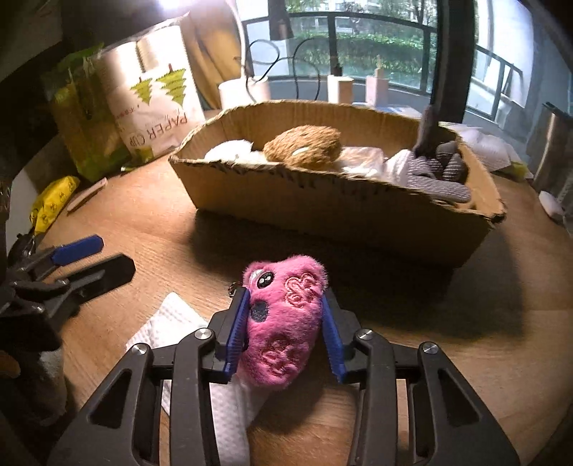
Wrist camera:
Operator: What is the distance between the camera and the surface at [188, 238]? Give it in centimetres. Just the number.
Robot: 19.1
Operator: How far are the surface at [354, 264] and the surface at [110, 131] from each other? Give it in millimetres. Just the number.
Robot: 423
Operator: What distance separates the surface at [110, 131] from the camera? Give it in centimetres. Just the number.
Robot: 26.7
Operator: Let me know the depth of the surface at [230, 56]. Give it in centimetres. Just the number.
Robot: 30.8
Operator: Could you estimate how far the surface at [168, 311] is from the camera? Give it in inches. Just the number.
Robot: 5.6
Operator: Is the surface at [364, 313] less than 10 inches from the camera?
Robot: Yes
